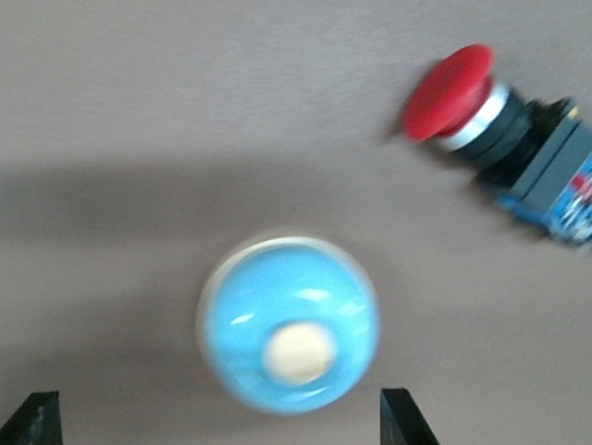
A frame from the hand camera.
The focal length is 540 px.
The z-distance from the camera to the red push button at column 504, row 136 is 0.18 m.
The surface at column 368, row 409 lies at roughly 0.22 m from the camera.
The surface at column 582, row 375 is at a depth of 0.23 m.
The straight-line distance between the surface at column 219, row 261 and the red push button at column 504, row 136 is 0.11 m.
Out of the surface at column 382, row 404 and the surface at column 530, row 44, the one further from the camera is the surface at column 530, row 44.
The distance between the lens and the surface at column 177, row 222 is 0.20 m.
